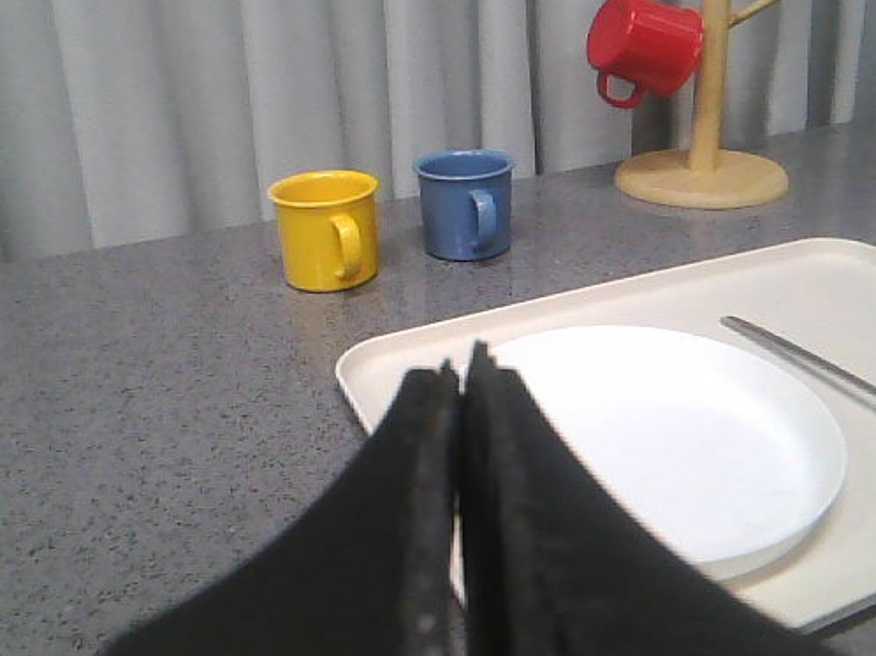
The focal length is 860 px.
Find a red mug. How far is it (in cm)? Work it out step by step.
Location: (642, 43)
Opposite edges: (588, 39), (693, 69)
Size in pixels = √((693 − 588)² + (69 − 39)²) = 109 px
Actual size ≈ 9.2 cm
Distance = focal length × actual size ÷ size in pixels = 860 × 9.2 ÷ 109 = 72.6 cm
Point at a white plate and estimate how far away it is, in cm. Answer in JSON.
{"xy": [720, 452], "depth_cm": 40.0}
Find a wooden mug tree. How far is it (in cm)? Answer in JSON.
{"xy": [700, 176], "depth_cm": 77.9}
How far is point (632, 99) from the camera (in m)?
0.728
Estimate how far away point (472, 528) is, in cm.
10.2
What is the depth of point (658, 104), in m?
0.891
